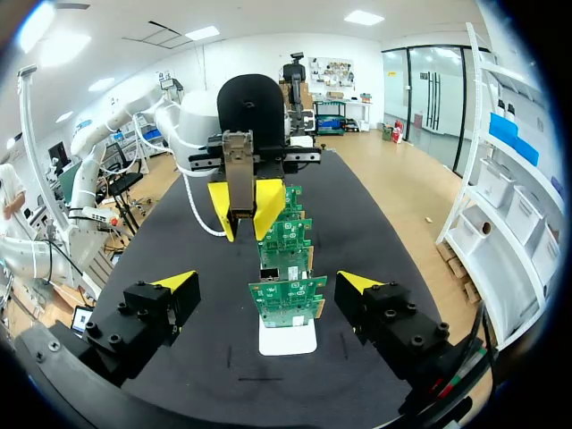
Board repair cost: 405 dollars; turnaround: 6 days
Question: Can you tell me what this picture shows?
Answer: It shows a workshop or lab seen through a wide-angle lens, with robot grippers with yellow fingers around a dark table that holds a row of green circuit boards.

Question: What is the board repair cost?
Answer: 405 dollars

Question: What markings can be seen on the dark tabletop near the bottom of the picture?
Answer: There are a few short, thin, dark lines on the tabletop.

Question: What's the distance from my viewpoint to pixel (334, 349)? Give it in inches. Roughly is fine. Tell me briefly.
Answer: The camera is 8 inches from pixel (334, 349).

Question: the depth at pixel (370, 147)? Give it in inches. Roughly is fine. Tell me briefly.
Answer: Close to 112 inches.

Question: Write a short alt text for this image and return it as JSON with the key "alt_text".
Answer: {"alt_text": "Wide-angle view of green circuit boards in a row on a dark table, with gripper jaws in the foreground and a white robot arm to the left"}

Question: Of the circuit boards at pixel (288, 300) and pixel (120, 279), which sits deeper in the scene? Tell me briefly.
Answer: It's pixel (120, 279).

